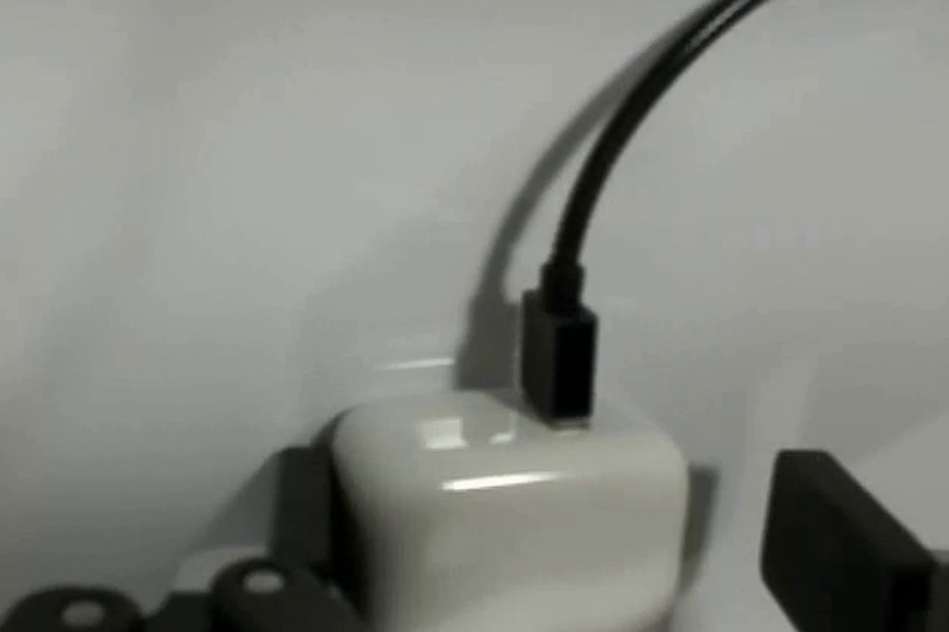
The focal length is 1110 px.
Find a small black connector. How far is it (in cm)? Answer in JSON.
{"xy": [557, 322], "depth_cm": 13.5}
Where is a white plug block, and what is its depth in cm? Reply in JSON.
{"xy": [516, 514], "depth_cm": 13.3}
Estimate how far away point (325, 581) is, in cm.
12.7
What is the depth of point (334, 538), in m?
0.150
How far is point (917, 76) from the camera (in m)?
0.165
